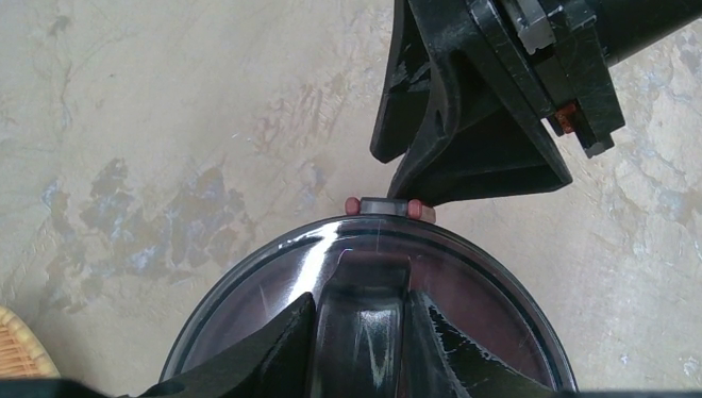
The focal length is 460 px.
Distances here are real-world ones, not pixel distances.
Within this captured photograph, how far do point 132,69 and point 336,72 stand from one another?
18.1 centimetres

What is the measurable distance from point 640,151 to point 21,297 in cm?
49.9

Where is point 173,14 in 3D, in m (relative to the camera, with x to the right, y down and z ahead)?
(-0.158, -0.165, 0.434)

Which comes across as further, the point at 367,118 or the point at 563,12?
the point at 367,118

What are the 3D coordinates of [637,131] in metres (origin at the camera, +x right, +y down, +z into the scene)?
(0.228, -0.054, 0.348)

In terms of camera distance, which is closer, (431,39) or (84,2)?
(431,39)

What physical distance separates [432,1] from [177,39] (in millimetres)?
369

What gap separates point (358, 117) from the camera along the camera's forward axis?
0.382m

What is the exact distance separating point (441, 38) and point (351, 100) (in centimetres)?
28.1

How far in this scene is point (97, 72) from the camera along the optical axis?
0.425 meters

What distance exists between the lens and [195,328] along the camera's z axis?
168 mm

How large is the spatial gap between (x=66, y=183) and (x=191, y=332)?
29.7 centimetres

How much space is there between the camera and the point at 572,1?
106 mm

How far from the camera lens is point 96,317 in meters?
0.362

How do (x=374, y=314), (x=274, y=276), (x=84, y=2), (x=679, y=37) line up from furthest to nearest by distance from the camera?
(x=84, y=2), (x=679, y=37), (x=274, y=276), (x=374, y=314)

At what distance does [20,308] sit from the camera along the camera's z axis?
371 millimetres

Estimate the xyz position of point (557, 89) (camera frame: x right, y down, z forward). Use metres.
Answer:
(0.061, -0.032, 0.132)

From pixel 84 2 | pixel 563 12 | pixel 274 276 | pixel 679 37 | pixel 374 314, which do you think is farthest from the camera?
pixel 84 2

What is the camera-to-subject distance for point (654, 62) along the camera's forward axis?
1.193ft

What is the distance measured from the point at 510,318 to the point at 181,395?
0.388 feet

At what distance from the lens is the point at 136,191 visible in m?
0.388

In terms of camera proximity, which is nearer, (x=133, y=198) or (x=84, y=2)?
(x=133, y=198)

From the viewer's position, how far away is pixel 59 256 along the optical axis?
1.245 ft
